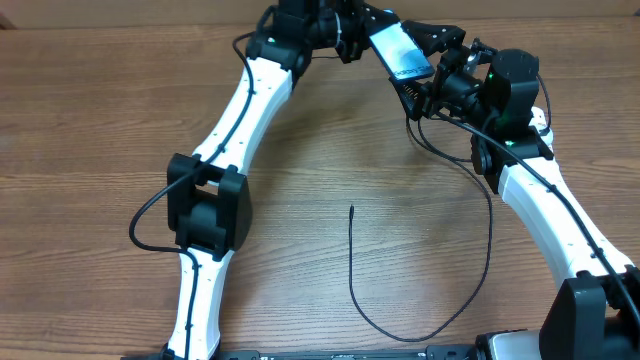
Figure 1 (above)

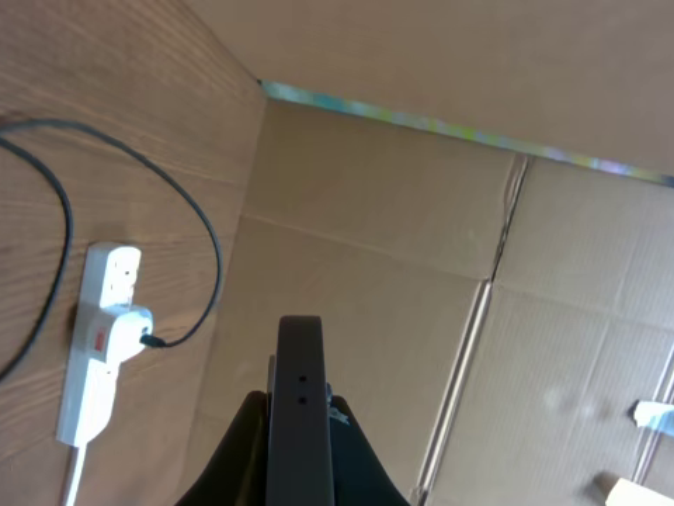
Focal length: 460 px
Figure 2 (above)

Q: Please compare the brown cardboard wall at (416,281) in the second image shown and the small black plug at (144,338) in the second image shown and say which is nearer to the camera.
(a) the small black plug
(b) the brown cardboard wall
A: a
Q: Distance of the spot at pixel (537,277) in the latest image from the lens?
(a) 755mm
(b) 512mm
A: a
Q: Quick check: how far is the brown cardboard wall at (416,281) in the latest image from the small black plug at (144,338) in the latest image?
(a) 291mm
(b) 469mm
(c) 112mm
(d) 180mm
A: b
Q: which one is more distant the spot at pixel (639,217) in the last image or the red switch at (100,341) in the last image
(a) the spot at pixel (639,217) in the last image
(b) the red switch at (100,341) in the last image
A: a
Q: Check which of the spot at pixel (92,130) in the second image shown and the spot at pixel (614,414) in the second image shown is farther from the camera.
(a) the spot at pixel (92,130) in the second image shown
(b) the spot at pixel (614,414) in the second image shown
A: b
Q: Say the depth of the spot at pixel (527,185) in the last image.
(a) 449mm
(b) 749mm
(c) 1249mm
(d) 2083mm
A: b
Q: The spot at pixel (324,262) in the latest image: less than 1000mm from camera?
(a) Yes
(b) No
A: a
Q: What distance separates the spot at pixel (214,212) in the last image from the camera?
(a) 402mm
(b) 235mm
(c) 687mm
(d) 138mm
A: c
